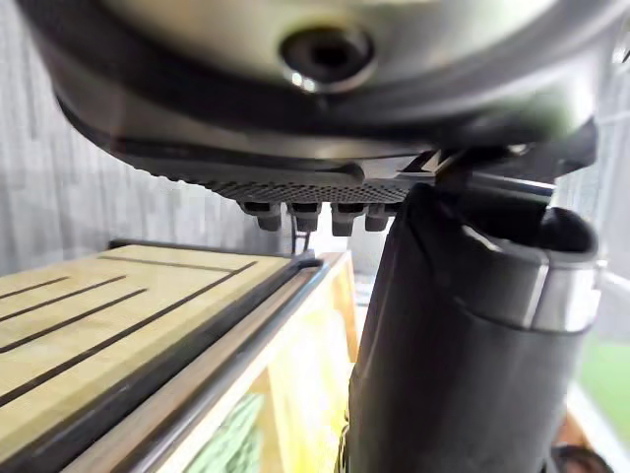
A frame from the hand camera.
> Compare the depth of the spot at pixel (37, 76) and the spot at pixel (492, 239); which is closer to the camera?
the spot at pixel (492, 239)
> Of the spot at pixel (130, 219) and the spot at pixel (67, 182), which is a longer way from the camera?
the spot at pixel (130, 219)
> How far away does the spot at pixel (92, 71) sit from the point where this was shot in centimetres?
4.5 centimetres
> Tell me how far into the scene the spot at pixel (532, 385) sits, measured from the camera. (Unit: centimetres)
5.5 centimetres
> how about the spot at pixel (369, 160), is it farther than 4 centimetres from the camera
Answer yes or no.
yes
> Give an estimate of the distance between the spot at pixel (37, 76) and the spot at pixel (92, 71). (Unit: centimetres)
94.5 centimetres
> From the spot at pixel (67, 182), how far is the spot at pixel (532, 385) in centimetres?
98.9 centimetres
